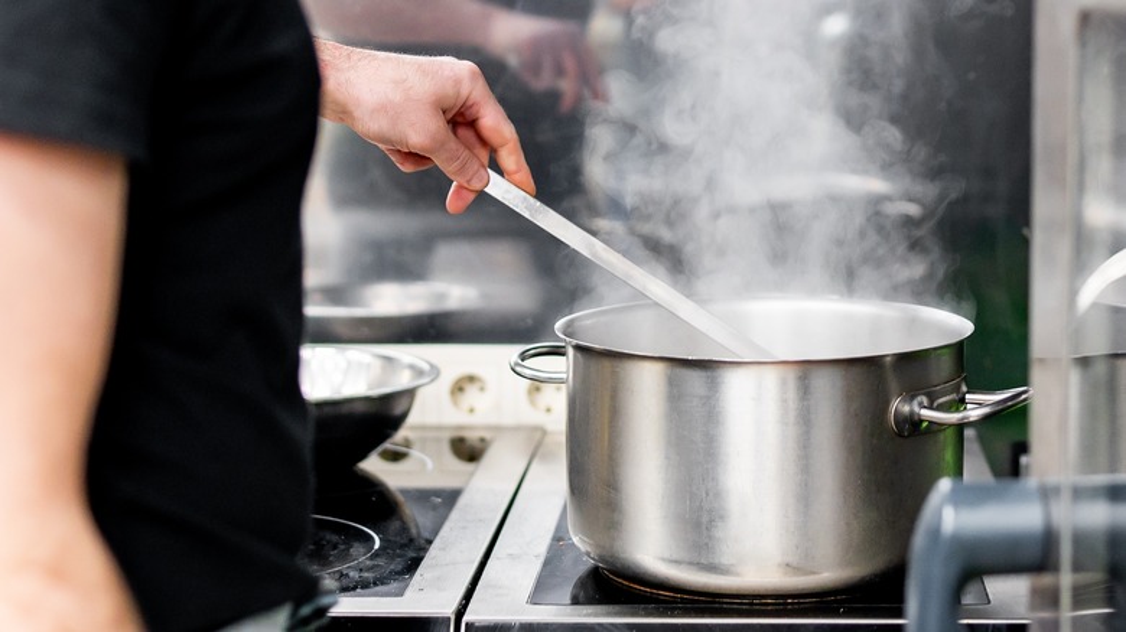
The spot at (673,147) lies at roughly 1.92 m from the camera.
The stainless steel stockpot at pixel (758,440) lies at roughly 1.41 m from the camera.
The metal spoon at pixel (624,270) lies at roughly 1.51 m from the camera.
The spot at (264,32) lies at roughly 1.04 m from the camera.
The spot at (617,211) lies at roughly 1.94 m from the camera.
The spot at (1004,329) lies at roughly 1.90 m from the camera.
